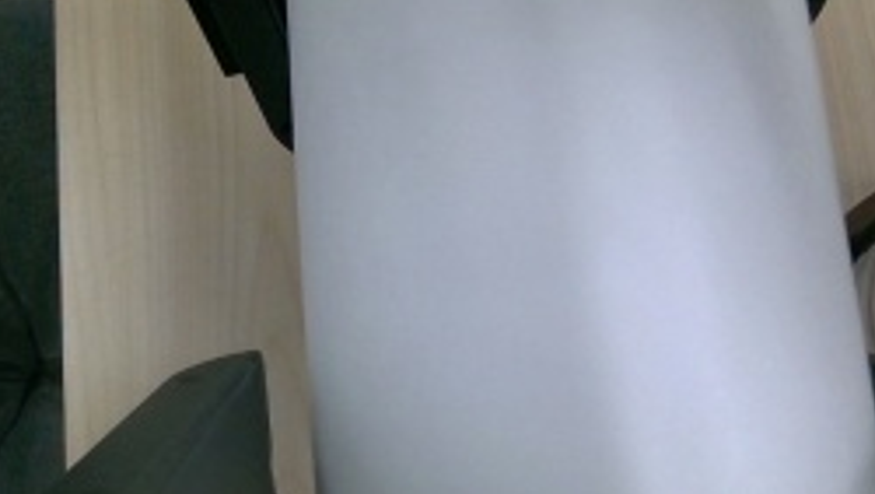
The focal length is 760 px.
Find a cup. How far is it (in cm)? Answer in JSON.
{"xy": [565, 257], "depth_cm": 7.0}
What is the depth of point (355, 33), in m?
0.079
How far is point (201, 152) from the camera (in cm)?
26.8
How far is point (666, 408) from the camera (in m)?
0.068
